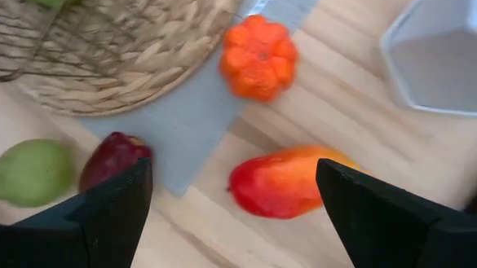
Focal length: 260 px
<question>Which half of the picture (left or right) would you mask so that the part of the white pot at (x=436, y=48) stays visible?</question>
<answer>left</answer>
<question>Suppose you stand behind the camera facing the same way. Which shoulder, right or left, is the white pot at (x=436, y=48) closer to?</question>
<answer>right</answer>
